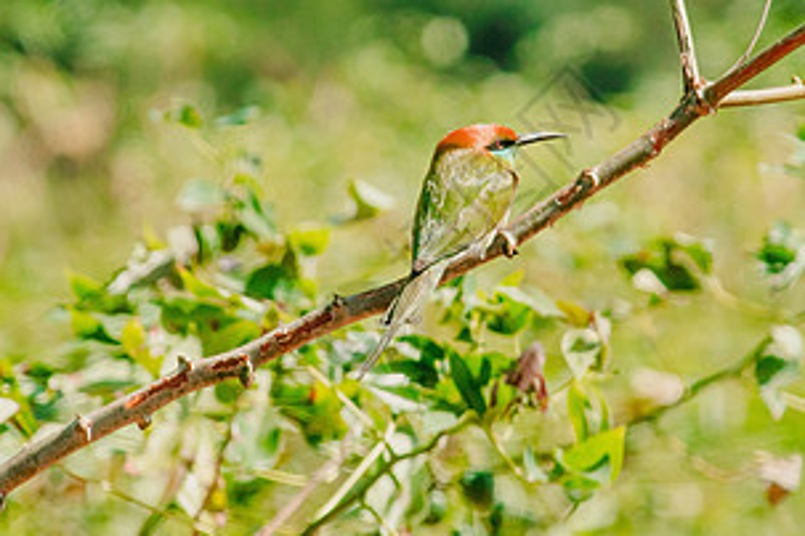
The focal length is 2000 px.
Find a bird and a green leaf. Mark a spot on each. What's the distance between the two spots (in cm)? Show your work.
Bird: pixel (455, 213), depth ≈ 110.5 cm
Green leaf: pixel (777, 364), depth ≈ 125.8 cm
Offset across the image ≈ 22.2 cm
Depth offset = 125.8 - 110.5 = 15.3 cm
Total distance = √(offset across the image² + depth offset²) = √(22.2² + 15.3²) = 27.0 cm
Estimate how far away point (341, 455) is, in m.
1.266
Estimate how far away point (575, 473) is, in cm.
114.4
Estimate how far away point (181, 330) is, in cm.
122.4
